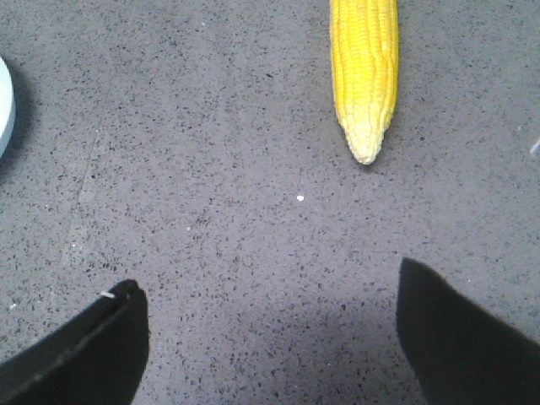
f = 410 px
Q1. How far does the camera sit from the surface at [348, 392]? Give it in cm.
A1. 22.7

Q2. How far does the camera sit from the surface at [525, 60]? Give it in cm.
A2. 34.4

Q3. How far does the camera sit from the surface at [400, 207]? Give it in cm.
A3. 27.9

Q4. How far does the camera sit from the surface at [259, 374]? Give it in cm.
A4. 23.1

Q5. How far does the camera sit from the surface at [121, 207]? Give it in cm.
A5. 27.8

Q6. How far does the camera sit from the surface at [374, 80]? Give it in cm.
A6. 27.9

